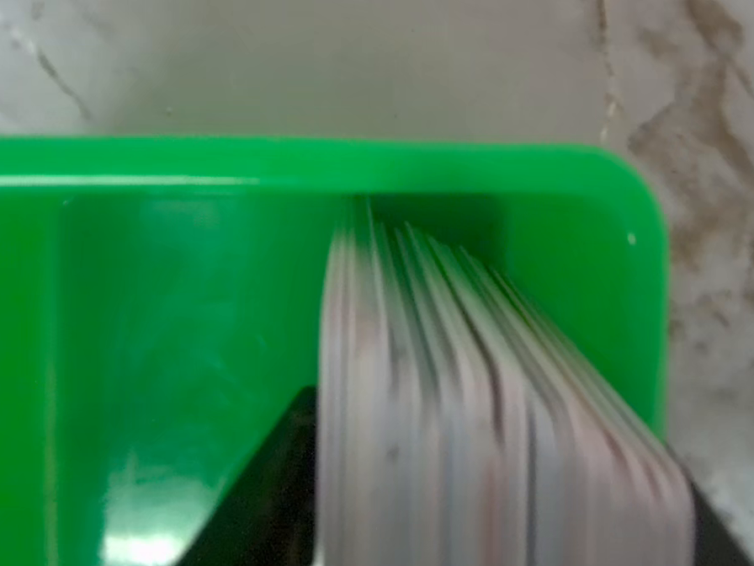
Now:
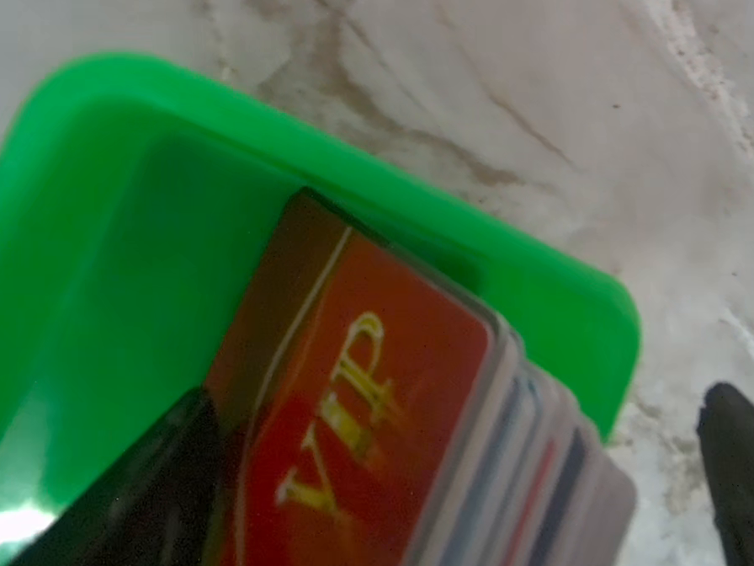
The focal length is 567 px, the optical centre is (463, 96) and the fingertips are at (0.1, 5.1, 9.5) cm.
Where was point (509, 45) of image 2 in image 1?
out of view
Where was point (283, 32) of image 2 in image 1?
[670, 72]
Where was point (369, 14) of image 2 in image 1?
out of view
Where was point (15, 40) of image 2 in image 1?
[438, 56]
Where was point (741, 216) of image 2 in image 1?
out of view
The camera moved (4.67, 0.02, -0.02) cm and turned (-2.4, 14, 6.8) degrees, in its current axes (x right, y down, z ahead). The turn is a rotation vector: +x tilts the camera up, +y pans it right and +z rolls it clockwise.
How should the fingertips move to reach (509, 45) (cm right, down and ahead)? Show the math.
Match in image 1: out of view, so can't triangulate
Depth by eye ≈ 13.1 cm
Right of the camera = (x − centre x) × depth ÷ focal length = (509 − 463) × 13.1 ÷ 567 = 1.1 cm
Down from the camera = (y − centre y) × depth ÷ focal length = (45 − 96) × 13.1 ÷ 567 = -1.2 cm
Offset = (right, down, depth) − fingertips = (1.1, -1.2, 13.1) − (0.1, 5.1, 9.5) = (1.0, -6.3, 3.6) cm
Between the fingers? no
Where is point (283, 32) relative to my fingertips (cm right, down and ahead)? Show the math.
Match in image 1: (670, 72)
Lens distortion: small
Without the rotation = (670, 72) rotated by (2.4, -14, -6.8) degrees = (519, 35)
Disparity in x = 519 − 283 = 236 px
Pixels from centre = 519 − 463 = 56 px
Depth = (focal length × move right − pixels from centre × move ahead) ÷ disparity = (567 × 4.67 − 56 × (-0.02)) ÷ 236 = (2647.89 − (-1.12)) ÷ 236 = 2649.01 ÷ 236 = 11.2 cm
Right of the camera = (x − centre x) × depth ÷ focal length = (283 − 463) × 11.2 ÷ 567 = -3.6 cm
Down from the camera = (y − centre y) × depth ÷ focal length = (32 − 96) × 11.2 ÷ 567 = -1.3 cm
Offset = (right, down, depth) − fingertips = (-3.6, -1.3, 11.2) − (0.1, 5.1, 9.5) = (-3.7, -6.4, 1.7) cm
Between the fingers? no
